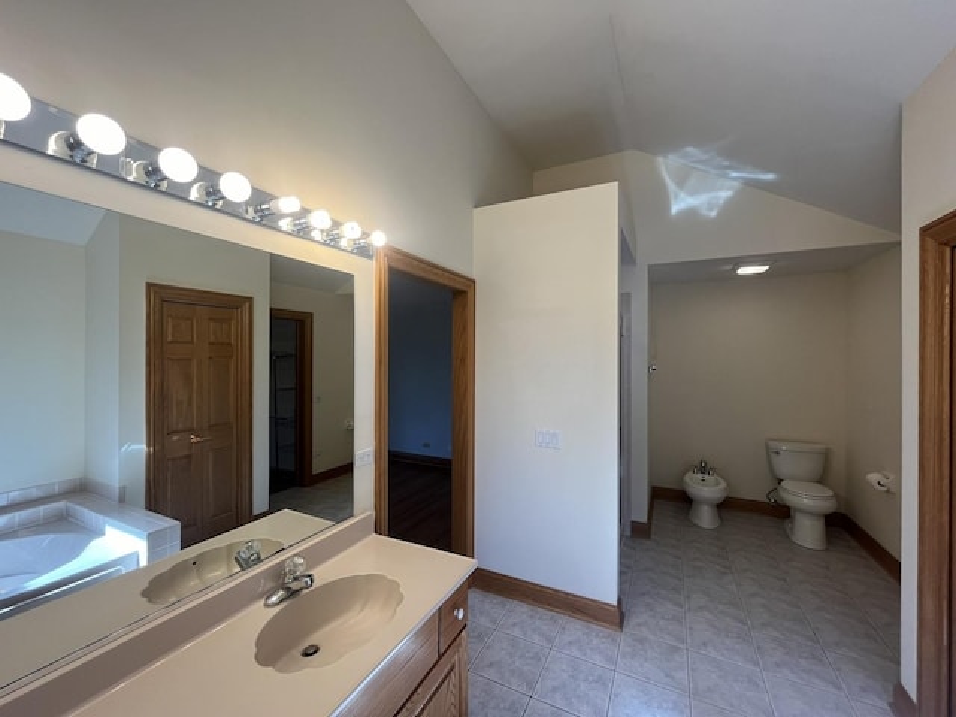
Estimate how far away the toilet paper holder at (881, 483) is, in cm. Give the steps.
Endpoints: (865, 477), (896, 484)
Real size ~ 21.9 cm
Size in the image = sqrt((896 - 865)**2 + (484 - 477)**2) = 32 px
Focal length ~ 380 px
Depth = focal length * real size / size in the image = 380 * 21.9 / 32 = 260.1 cm
